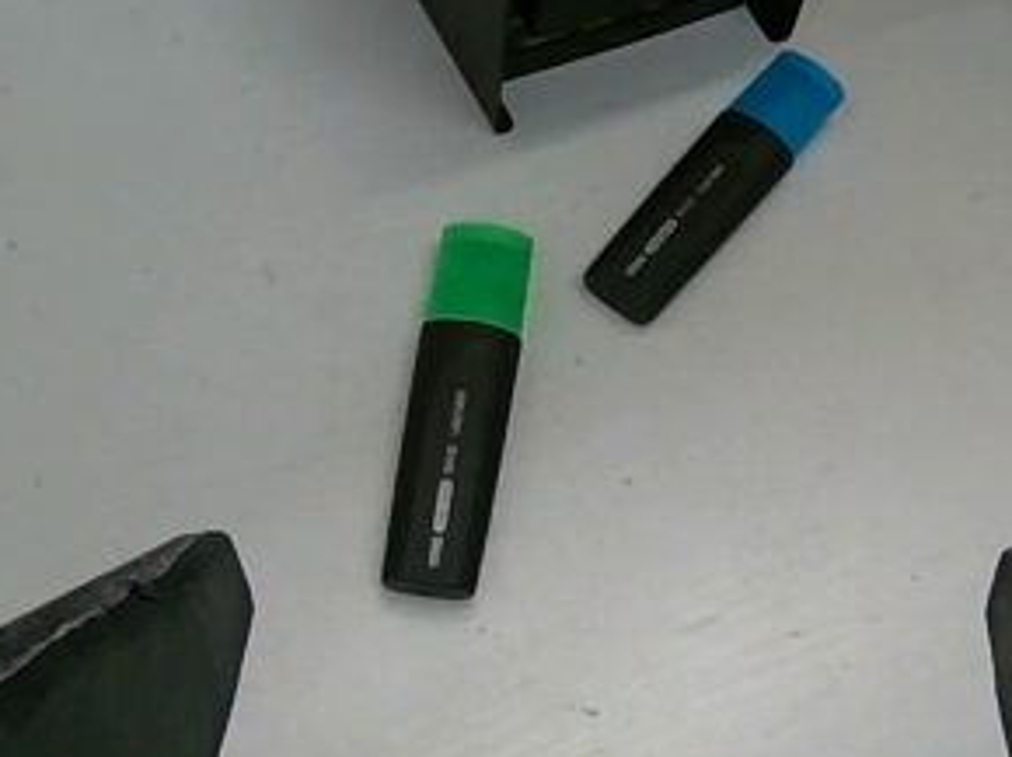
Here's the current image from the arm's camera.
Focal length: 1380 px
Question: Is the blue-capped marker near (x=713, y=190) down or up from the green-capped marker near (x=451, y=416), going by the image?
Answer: up

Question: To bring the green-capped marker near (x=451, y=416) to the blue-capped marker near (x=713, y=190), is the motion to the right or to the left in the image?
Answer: right

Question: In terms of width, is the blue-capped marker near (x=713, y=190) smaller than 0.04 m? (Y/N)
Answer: Y

